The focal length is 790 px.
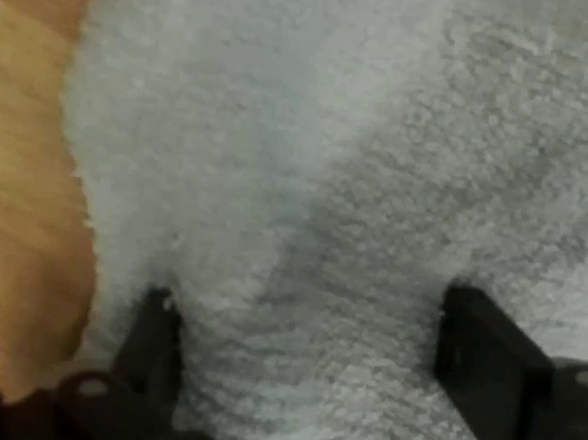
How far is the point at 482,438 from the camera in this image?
16.5 cm

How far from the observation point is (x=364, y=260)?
0.168 metres

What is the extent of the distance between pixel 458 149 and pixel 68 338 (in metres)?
0.090

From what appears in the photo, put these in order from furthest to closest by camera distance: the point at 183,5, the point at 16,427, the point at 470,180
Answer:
the point at 470,180 > the point at 183,5 > the point at 16,427

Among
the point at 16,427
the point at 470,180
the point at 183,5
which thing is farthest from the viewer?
the point at 470,180

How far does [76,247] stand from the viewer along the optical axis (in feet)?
0.522

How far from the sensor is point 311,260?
0.164m

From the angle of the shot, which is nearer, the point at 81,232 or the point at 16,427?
the point at 16,427

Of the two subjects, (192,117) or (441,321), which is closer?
(192,117)

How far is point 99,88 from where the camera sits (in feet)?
0.490

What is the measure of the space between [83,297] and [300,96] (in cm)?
6.1

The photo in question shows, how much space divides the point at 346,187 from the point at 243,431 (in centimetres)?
5.5

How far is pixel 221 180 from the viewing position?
0.156m

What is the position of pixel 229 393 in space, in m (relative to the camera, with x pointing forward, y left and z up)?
(0.161, 0.013, -0.036)

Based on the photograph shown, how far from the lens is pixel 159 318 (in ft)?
0.483

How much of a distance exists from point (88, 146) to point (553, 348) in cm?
10.8

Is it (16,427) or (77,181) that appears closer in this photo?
(16,427)

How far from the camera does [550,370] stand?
14.1 cm

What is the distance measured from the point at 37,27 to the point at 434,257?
0.305ft

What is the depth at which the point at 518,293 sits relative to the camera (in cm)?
17.6

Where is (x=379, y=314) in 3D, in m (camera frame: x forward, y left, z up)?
(0.170, -0.017, -0.020)

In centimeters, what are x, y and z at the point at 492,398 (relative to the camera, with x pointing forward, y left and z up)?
(16.0, -3.7, -3.4)
